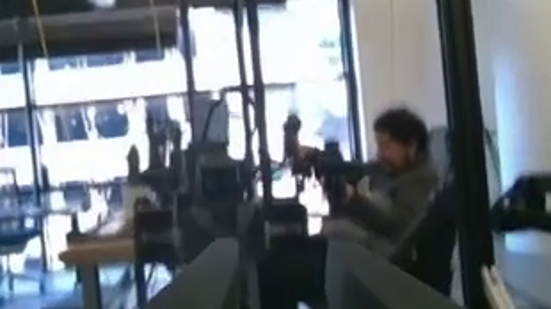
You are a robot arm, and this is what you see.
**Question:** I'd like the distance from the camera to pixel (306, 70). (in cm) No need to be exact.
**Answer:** about 457 cm

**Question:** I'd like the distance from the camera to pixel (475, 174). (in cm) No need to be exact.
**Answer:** about 78 cm

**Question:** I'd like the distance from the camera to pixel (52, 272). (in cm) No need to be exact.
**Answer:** about 429 cm

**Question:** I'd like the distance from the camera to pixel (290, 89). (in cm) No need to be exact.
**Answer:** about 455 cm

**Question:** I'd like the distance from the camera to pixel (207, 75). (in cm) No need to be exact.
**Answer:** about 453 cm

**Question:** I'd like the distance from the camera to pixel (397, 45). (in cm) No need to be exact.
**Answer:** about 428 cm

